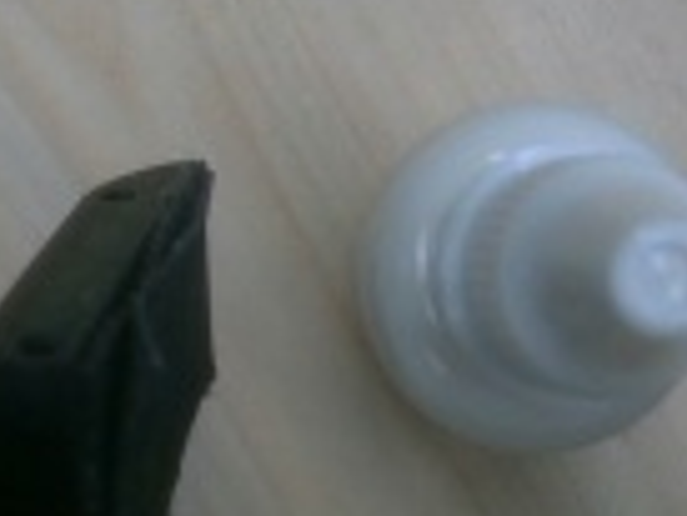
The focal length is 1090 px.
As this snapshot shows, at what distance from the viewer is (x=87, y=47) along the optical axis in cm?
14.2

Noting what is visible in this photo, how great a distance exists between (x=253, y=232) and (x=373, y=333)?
21 mm

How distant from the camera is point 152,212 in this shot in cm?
8.9

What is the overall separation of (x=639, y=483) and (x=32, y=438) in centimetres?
9.7

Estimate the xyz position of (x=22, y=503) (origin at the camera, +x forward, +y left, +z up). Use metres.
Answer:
(0.070, 0.020, -0.015)

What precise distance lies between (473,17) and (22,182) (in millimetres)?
63

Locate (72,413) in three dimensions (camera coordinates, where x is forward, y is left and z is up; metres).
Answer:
(0.068, 0.016, -0.009)

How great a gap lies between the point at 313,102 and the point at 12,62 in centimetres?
3.9

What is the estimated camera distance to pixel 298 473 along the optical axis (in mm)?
143

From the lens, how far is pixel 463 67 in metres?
0.143

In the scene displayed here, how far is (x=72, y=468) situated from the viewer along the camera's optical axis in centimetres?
6.9

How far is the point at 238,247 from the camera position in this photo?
0.143 m

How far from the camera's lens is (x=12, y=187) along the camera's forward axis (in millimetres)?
142

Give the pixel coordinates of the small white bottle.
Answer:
(544, 273)

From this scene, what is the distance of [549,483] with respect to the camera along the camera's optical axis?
0.472 feet
